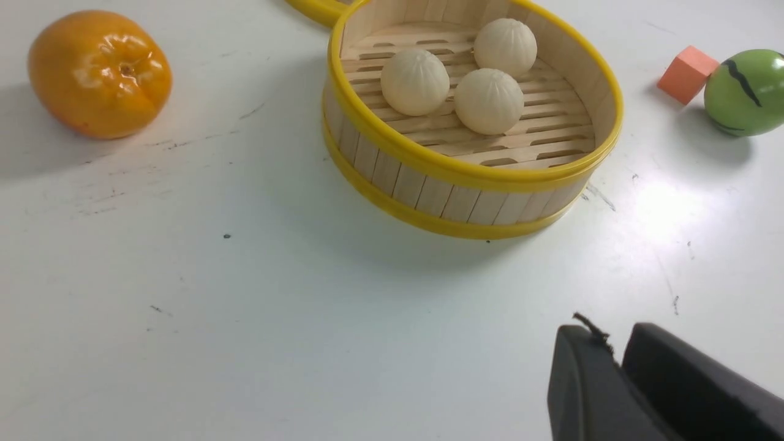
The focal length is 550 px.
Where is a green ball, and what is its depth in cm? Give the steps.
Location: (744, 87)
Opposite edges: (744, 51), (744, 135)
Apparent size = 135 - 51 = 84 px
Real size ≈ 7.3 cm
Distance = focal length × real size / apparent size = 550 × 7.3 / 84 = 47.8 cm
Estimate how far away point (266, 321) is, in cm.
32.6
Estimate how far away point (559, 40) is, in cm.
46.1
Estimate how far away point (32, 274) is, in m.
0.315
